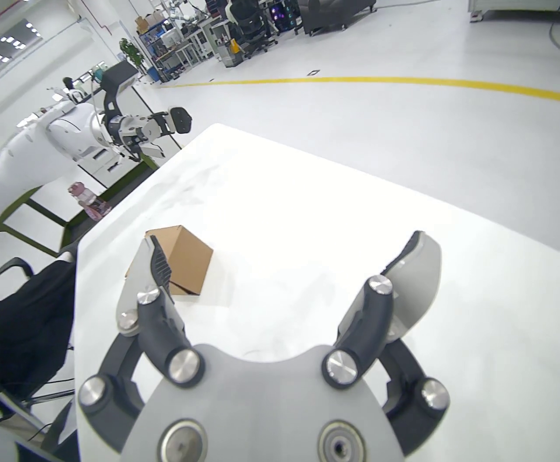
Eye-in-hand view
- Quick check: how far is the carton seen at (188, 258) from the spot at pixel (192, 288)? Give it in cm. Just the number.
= 4.7
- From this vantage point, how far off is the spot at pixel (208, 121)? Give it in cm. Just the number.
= 190.5
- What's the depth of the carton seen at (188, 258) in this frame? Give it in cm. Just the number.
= 31.4
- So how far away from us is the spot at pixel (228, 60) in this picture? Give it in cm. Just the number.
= 236.4
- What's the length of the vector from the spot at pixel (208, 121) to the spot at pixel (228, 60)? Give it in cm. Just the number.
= 106.3
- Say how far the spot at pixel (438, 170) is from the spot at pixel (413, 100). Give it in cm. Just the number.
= 68.9
